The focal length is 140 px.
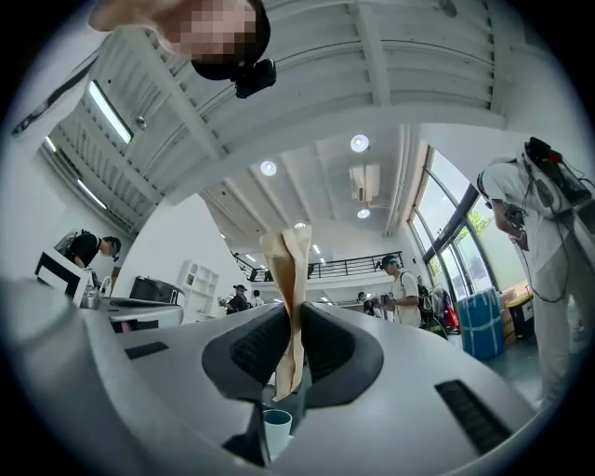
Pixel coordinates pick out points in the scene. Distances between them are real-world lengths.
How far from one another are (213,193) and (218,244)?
3.689 meters

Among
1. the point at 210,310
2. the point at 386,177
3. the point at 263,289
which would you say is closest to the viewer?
the point at 210,310

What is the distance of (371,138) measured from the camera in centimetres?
354.3

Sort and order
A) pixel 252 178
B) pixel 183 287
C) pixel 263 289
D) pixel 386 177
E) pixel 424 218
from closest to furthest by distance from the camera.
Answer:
pixel 183 287 → pixel 424 218 → pixel 386 177 → pixel 252 178 → pixel 263 289

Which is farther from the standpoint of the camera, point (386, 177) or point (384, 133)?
point (386, 177)

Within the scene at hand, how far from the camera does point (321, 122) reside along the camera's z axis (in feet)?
3.537

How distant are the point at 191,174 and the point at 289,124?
1.518 metres

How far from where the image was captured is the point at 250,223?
26.523 feet

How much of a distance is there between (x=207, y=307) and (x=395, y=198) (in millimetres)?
6809

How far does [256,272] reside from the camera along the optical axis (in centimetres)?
812.4

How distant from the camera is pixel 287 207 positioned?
283.08 inches

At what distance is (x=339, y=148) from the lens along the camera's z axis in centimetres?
418.1

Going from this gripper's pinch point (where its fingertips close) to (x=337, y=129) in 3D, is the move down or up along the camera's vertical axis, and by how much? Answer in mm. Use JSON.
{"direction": "up", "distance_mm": 1058}

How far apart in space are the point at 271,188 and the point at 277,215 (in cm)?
171.6

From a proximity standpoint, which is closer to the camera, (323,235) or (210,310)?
(210,310)

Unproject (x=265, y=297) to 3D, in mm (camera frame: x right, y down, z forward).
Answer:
(-1799, 3404, 7366)

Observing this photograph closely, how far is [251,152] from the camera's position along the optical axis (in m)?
1.348

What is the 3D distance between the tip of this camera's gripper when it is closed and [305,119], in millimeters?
1660

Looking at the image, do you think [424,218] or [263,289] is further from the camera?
[263,289]

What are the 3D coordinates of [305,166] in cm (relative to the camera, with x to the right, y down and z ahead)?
(29.7, -270.0, 516.8)

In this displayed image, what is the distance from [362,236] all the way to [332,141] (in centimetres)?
439.9

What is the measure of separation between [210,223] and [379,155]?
592.6cm

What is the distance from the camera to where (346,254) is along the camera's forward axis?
6.311 meters

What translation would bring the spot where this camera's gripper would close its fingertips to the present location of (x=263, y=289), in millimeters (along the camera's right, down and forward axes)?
(-1819, 2815, 7025)

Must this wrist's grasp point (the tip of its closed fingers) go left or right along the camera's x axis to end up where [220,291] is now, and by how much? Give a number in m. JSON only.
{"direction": "left", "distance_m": 2.218}

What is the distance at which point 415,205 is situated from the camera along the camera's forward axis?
425.5 cm

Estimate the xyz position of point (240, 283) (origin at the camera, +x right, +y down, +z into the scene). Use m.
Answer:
(-2.057, 1.691, 4.699)
